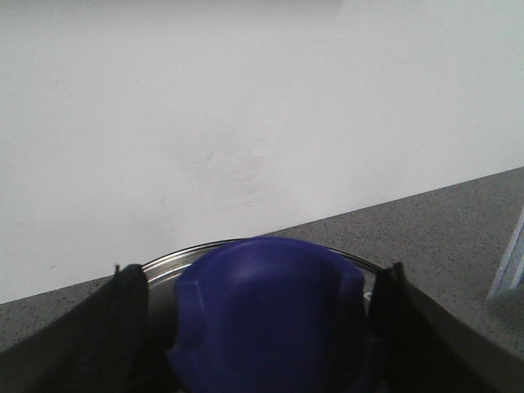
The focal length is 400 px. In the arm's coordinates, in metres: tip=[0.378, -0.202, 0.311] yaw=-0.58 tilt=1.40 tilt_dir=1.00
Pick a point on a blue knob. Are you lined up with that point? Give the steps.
Blue knob: pixel (267, 316)
Where the gripper would land if lowered vertically: (260, 313)
Error right in the image ≈ 0.003 m
Error up in the image ≈ -0.001 m
Image right, in the arm's axes = (cos(yaw), sin(yaw)) = (cos(-0.58), sin(-0.58)) = (0.836, -0.548)
Image up, in the arm's axes = (-sin(yaw), cos(yaw)) = (0.548, 0.836)
Move = error right × image right + error up × image up = 0.003 × (0.836, -0.548) + (-0.001) × (0.548, 0.836) = (0.002, -0.002) m
New position = tip + move = (0.378, -0.202) + (0.002, -0.002) = (0.380, -0.204) m
Distance to move = √(0.002² + (-0.002)²) = 0.003 m
Lined up (within 0.02 m)? 0.003 < 0.02, so yes
